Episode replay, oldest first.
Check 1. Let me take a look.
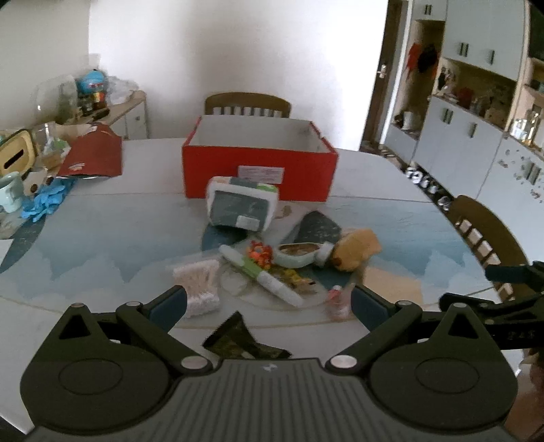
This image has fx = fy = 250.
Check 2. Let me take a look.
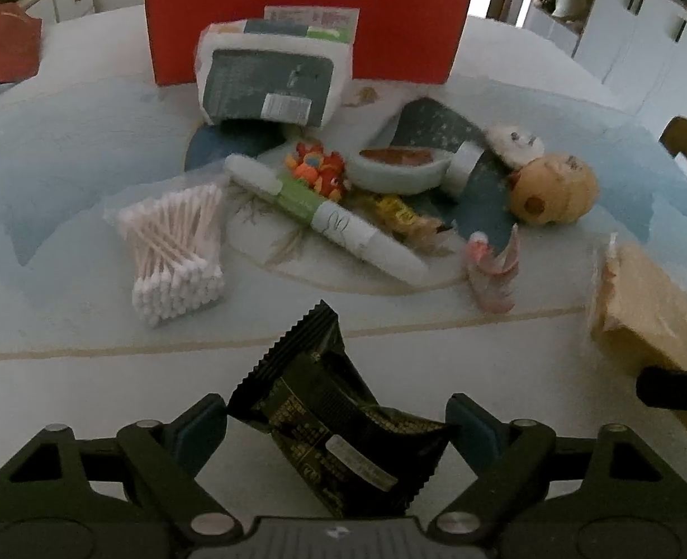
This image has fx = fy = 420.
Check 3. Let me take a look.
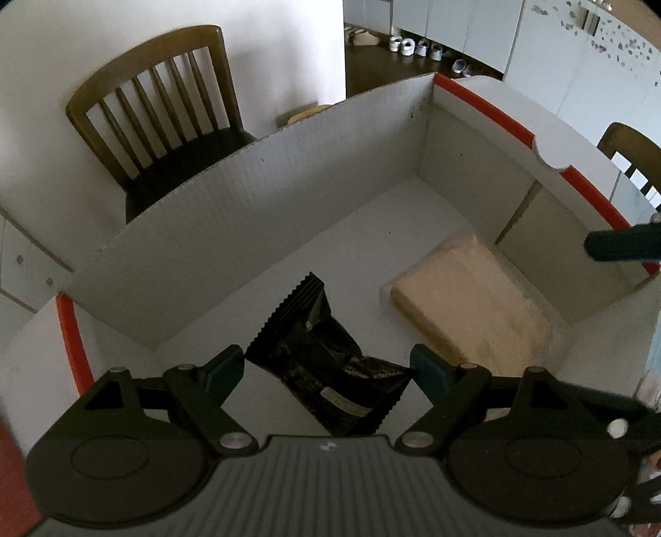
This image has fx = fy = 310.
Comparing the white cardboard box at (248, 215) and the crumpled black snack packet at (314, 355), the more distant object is the white cardboard box.
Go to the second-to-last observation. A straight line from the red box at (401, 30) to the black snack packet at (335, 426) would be 33.9 cm long.
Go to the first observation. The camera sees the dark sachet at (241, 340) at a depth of 24.8 cm.
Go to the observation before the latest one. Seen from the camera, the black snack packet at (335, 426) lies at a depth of 12.4 cm.
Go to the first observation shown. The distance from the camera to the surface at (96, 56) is 90.9 cm.
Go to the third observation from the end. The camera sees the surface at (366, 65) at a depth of 115.7 cm.
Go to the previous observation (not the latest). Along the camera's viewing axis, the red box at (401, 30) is 32.5 cm out.
